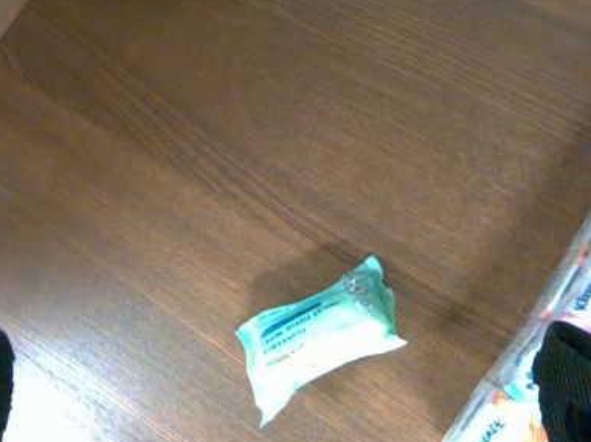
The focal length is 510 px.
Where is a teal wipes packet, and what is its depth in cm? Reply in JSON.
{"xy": [304, 337], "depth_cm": 34.5}
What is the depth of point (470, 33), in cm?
42.9
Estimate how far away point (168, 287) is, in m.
0.415
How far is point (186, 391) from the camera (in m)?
0.388
